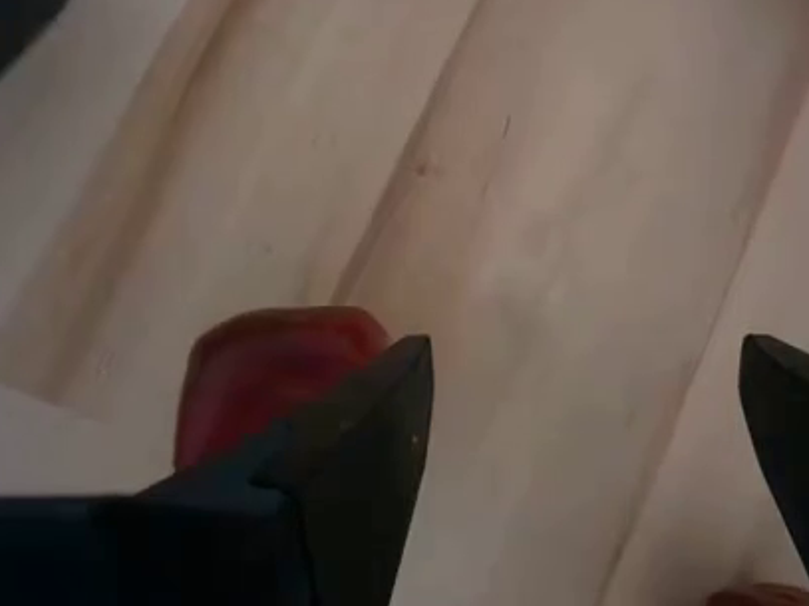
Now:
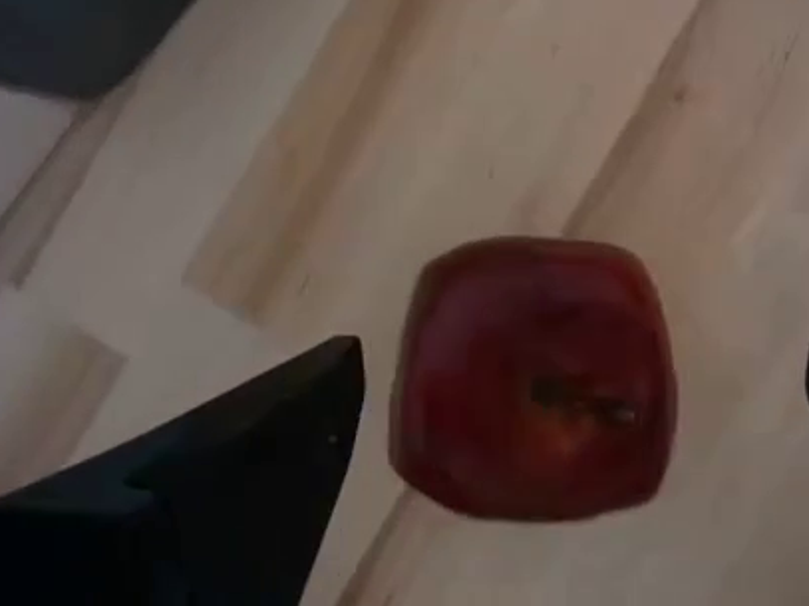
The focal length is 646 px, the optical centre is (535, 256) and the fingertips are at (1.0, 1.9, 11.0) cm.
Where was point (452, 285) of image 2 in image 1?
[212, 358]
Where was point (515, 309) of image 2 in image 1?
[264, 373]
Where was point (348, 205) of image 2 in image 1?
[138, 289]
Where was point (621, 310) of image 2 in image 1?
[350, 363]
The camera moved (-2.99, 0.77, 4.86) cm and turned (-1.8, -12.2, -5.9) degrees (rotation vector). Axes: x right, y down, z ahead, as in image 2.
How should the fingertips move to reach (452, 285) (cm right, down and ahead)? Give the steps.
Same point in image 1: (212, 358)
Lens distortion: small
Corrected for the turn = (212, 358) rotated by (1.8, 12.2, 5.9) degrees = (363, 306)
Disparity in x = 363 - 452 = -89 px
Pixels from centre = 363 - 535 = -172 px
Depth = (focal length · move right - pixels from centre · move ahead) / disparity = (646 · (-2.99) - (-172) · 4.86) / (-89) = (-1931.54 - (-835.92)) / (-89) = -1095.62 / (-89) = 12.3 cm
Right of the camera = (x - centre x) · depth / focal length = (452 - 535) · 12.3 / 646 = -1.6 cm
Down from the camera = (y - centre y) · depth / focal length = (285 - 256) · 12.3 / 646 = 0.6 cm
From the fingertips = (right, down, depth) - fingertips = (-1.6, 0.6, 12.3) - (1.0, 1.9, 11.0) = (-2.6, -1.3, 1.3) cm
Between the fingers? no
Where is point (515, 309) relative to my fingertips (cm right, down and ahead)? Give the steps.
Same point in image 1: (264, 373)
Lens distortion: small
Corrected for the turn = (264, 373) rotated by (1.8, 12.2, 5.9) degrees = (407, 326)
Disparity in x = 407 - 515 = -108 px
Pixels from centre = 407 - 535 = -128 px
Depth = (focal length · move right - pixels from centre · move ahead) / disparity = (646 · (-2.99) - (-128) · 4.86) / (-108) = (-1931.54 - (-622.08)) / (-108) = -1309.46 / (-108) = 12.1 cm
Right of the camera = (x - centre x) · depth / focal length = (515 - 535) · 12.1 / 646 = -0.4 cm
Down from the camera = (y - centre y) · depth / focal length = (309 - 256) · 12.1 / 646 = 1.0 cm
From the fingertips = (right, down, depth) - fingertips = (-0.4, 1.0, 12.1) - (1.0, 1.9, 11.0) = (-1.4, -0.9, 1.1) cm
Between the fingers? maybe
